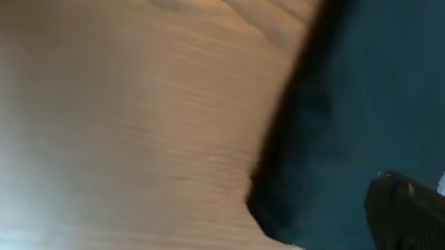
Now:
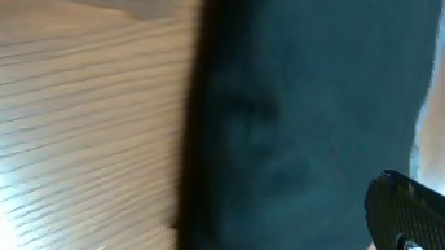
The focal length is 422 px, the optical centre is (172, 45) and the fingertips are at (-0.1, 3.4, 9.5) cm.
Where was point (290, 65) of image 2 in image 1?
[345, 90]
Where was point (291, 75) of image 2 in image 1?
[344, 94]
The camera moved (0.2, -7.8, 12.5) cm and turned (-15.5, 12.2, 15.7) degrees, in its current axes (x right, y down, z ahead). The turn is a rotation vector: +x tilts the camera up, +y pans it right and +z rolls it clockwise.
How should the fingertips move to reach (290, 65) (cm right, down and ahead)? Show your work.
Same point in image 1: (345, 90)
Lens distortion: small
Without the rotation = (345, 90) rotated by (15.5, -12.2, -15.7) degrees = (240, -58)
Shift in y = -58 - 65 = -123 px
Pixels from centre = -58 - 45 = -103 px
Depth = (focal length * move down - pixels from centre * move ahead) / shift = (422 * (-7.8) - (-103) * 12.5) / (-123) = (-3291.6 - (-1287.5)) / (-123) = -2004.1 / (-123) = 16.3 cm
Right of the camera = (x - centre x) * depth / focal length = (290 - 172) * 16.3 / 422 = 4.6 cm
Down from the camera = (y - centre y) * depth / focal length = (65 - 45) * 16.3 / 422 = 0.8 cm
Offset = (right, down, depth) - fingertips = (4.6, 0.8, 16.3) - (-0.1, 3.4, 9.5) = (4.7, -2.6, 6.8) cm
Between the fingers? no
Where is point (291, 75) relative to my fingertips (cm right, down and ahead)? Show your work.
Same point in image 1: (344, 94)
Lens distortion: small
Without the rotation = (344, 94) rotated by (15.5, -12.2, -15.7) degrees = (240, -54)
Shift in y = -54 - 75 = -129 px
Pixels from centre = -54 - 45 = -99 px
Depth = (focal length * move down - pixels from centre * move ahead) / shift = (422 * (-7.8) - (-99) * 12.5) / (-129) = (-3291.6 - (-1237.5)) / (-129) = -2054.1 / (-129) = 15.9 cm
Right of the camera = (x - centre x) * depth / focal length = (291 - 172) * 15.9 / 422 = 4.5 cm
Down from the camera = (y - centre y) * depth / focal length = (75 - 45) * 15.9 / 422 = 1.1 cm
Offset = (right, down, depth) - fingertips = (4.5, 1.1, 15.9) - (-0.1, 3.4, 9.5) = (4.6, -2.3, 6.4) cm
Between the fingers? no
